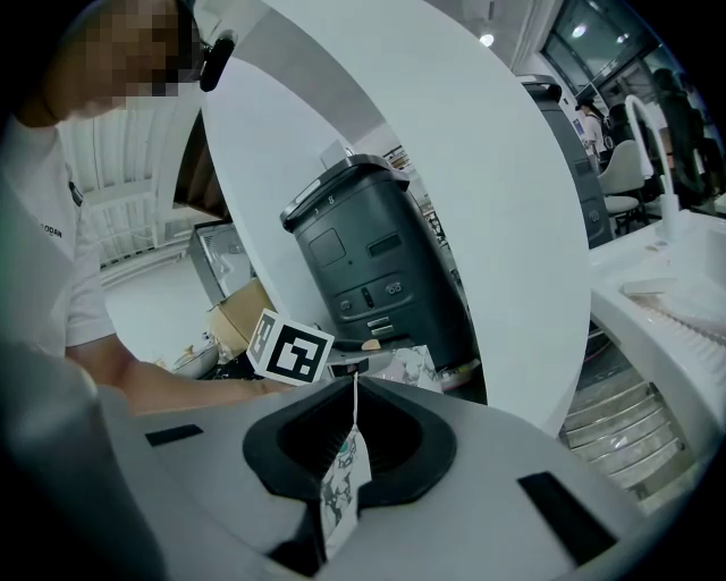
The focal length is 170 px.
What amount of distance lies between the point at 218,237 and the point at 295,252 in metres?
1.105

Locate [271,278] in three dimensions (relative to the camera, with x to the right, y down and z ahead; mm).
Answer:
(-462, -64, 817)

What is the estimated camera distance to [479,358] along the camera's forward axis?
65.2cm

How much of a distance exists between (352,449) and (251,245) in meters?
0.938

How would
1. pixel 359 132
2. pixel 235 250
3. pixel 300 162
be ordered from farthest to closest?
pixel 359 132 → pixel 235 250 → pixel 300 162

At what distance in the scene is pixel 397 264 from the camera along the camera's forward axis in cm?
61.4

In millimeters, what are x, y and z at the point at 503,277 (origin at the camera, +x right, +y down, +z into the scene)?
(205, -20, 208)

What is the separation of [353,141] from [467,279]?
6.187m

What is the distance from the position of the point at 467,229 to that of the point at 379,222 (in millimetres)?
420

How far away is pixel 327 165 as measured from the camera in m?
1.552

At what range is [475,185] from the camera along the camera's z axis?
182 mm

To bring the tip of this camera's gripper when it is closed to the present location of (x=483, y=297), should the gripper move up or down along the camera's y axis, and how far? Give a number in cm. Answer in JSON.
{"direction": "up", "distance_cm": 4.3}

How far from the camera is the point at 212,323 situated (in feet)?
2.717

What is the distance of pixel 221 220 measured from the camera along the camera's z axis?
140.0 cm

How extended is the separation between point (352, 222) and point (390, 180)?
219mm

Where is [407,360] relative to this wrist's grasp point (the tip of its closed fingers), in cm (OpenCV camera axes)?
(9.1, 7.4, 19.1)

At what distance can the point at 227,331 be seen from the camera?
0.775 meters

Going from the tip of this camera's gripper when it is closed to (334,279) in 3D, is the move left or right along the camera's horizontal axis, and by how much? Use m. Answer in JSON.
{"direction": "left", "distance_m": 0.115}

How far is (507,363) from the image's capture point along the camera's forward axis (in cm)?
24.4

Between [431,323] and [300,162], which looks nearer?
[431,323]

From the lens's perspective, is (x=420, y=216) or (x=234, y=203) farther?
(x=234, y=203)

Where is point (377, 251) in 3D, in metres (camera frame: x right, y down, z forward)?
(0.056, -0.147, 0.621)

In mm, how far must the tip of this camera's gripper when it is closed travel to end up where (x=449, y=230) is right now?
222

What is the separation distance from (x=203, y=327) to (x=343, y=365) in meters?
3.483

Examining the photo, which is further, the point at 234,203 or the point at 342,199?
the point at 234,203

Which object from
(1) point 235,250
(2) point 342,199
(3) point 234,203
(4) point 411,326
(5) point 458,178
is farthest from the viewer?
(1) point 235,250

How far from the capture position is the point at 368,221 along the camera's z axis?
0.597m
